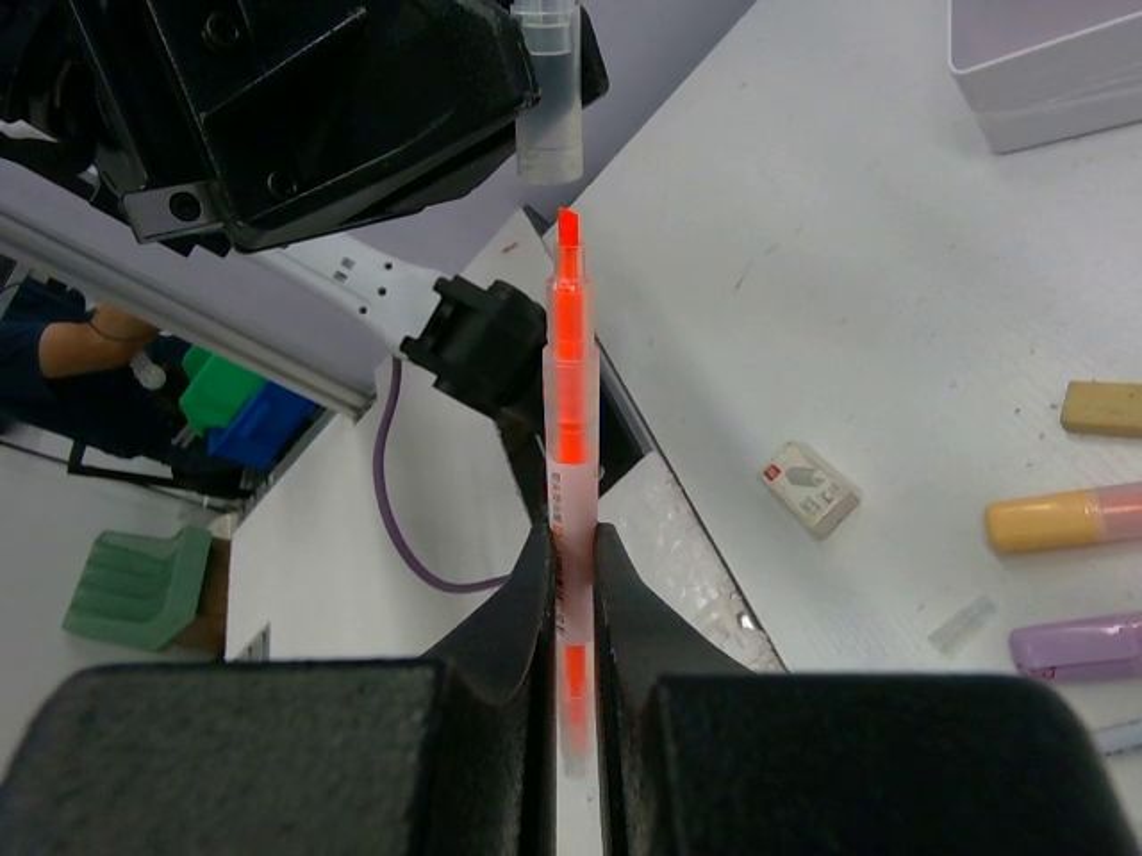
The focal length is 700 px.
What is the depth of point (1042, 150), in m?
0.395
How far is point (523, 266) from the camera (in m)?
0.716
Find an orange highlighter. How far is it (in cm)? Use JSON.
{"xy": [1071, 518], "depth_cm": 30.2}
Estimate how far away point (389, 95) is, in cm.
11.5
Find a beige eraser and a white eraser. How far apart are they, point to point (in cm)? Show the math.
Beige eraser: at (1103, 407), depth ≈ 31.3 cm
White eraser: at (812, 487), depth ≈ 39.2 cm
Gap in the image plane ≈ 11.5 cm
Depth gap = 39.2 - 31.3 = 7.9 cm
Distance = √(gap in the image plane² + depth gap²) = √(11.5² + 7.9²) = 14.0 cm
